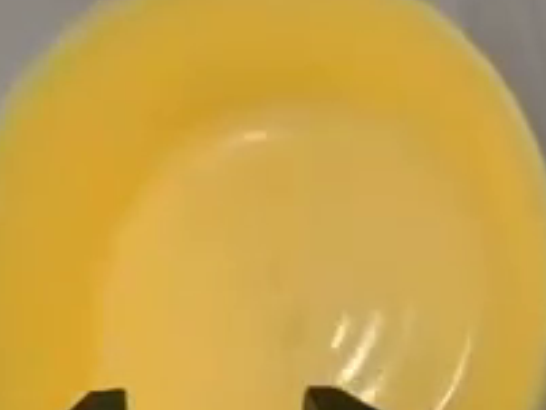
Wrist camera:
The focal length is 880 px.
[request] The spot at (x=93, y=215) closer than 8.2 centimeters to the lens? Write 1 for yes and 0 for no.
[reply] 0
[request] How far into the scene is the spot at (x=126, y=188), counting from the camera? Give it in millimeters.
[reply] 191 millimeters
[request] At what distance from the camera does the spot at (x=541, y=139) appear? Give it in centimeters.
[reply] 19.8 centimeters
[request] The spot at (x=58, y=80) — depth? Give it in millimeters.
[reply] 177 millimeters
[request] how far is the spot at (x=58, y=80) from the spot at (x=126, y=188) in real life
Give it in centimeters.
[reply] 2.9 centimeters
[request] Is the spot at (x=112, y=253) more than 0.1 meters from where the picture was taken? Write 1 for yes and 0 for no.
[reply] 1
